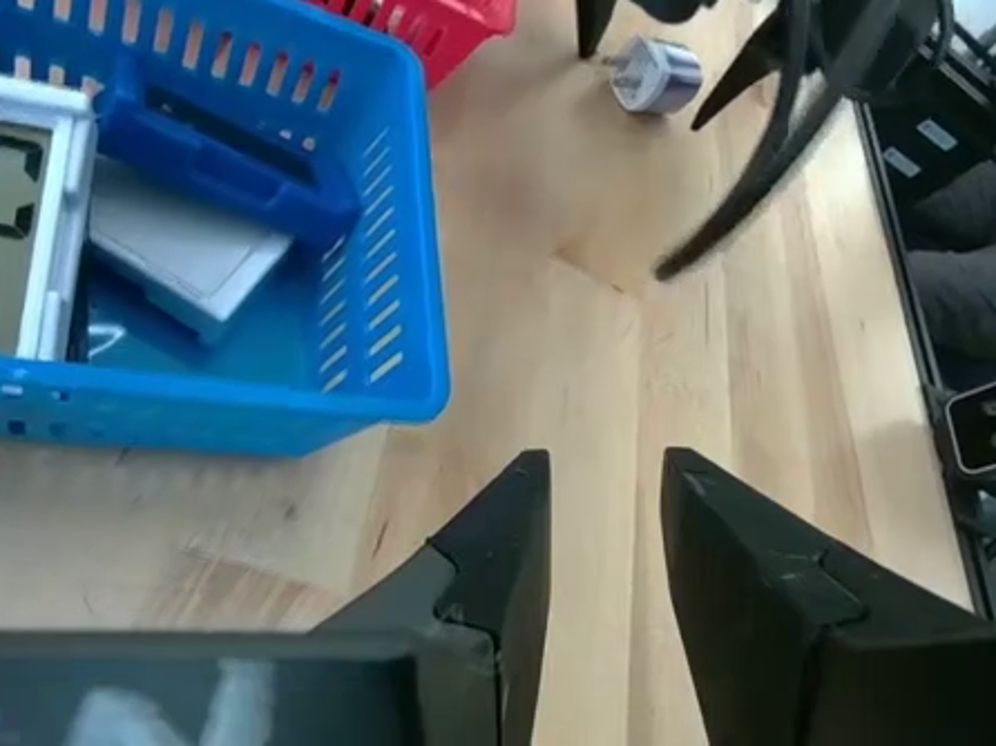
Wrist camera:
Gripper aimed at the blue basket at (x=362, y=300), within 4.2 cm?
no
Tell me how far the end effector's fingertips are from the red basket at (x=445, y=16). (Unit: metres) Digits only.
0.177
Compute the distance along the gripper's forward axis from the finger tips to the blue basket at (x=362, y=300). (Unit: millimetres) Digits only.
80
